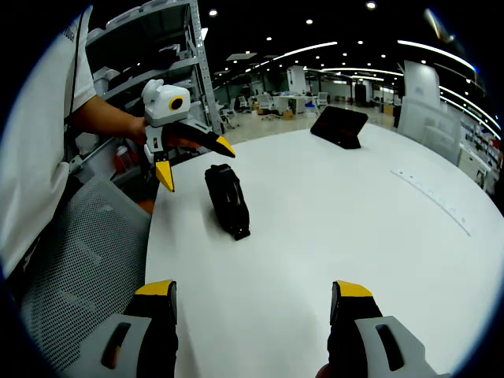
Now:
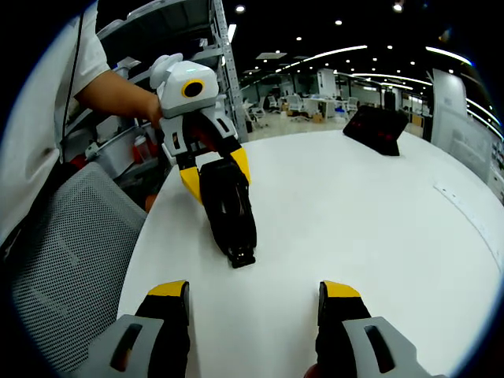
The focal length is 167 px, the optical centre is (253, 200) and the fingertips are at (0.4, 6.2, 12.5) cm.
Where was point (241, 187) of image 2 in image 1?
[237, 185]
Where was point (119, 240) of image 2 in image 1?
[131, 239]
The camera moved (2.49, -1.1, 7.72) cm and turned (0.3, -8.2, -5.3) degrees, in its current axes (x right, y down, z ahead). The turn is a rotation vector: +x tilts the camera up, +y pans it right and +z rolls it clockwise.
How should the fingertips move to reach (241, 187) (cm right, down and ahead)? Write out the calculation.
Match in image 1: (237, 185)
Lens distortion: small
Corrected for the turn = (237, 185) rotated by (-0.3, 8.2, 5.3) degrees = (262, 186)
Shift in x = 262 - 241 = 21 px
Pixels from centre = 262 - 253 = 9 px
Depth = (focal length · move right - pixels from centre · move ahead) / shift = (167 · 2.49 - 9 · 7.72) / 21 = (415.83 - 69.48) / 21 = 346.35 / 21 = 16.5 cm
Right of the camera = (x - centre x) · depth / focal length = (241 - 253) · 16.5 / 167 = -1.2 cm
Down from the camera = (y - centre y) · depth / focal length = (187 - 200) · 16.5 / 167 = -1.3 cm
Offset = (right, down, depth) - fingertips = (-1.2, -1.3, 16.5) - (0.4, 6.2, 12.5) = (-1.6, -7.5, 4.0) cm
Between the fingers? no
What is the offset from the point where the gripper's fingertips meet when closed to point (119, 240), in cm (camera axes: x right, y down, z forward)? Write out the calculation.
Match in image 1: (131, 239)
Lens distortion: too large to triangulate
Estimated depth ≈ 20.9 cm
Right of the camera ≈ -22.8 cm
Down from the camera ≈ 6.9 cm
Offset = (right, down, depth) - fingertips = (-22.8, 6.9, 20.9) - (0.4, 6.2, 12.5) = (-23.2, 0.7, 8.4) cm
Between the fingers? no
